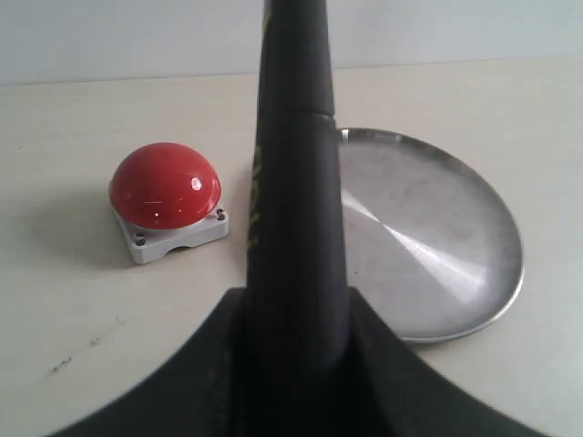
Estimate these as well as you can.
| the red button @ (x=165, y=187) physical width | 0.092 m. |
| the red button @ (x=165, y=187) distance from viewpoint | 0.374 m. |
